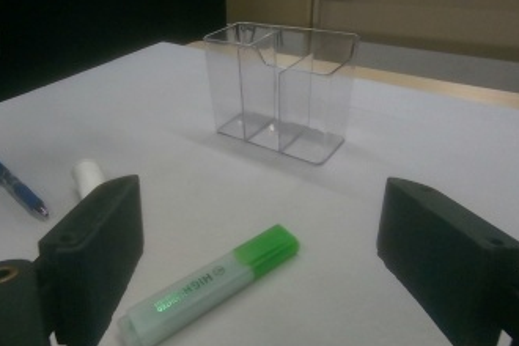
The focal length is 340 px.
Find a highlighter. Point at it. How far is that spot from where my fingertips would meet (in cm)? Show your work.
Where the fingertips would meet: pixel (256, 193), depth ≈ 11.2 cm
Highlighter: pixel (180, 302), depth ≈ 19.5 cm
Ahead = object depth - fingertip depth = 19.5 - 11.2 = 8.3 cm
Right of the fingertips ≈ -3.7 cm
Down from the fingertips ≈ 6.7 cm
Total distance = √(ahead² + right² + down²) = √(8.3² + (-3.7)² + 6.7²) = 11.3 cm
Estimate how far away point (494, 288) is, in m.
0.065
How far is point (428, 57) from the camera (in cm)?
209.7
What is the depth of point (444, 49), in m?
1.456
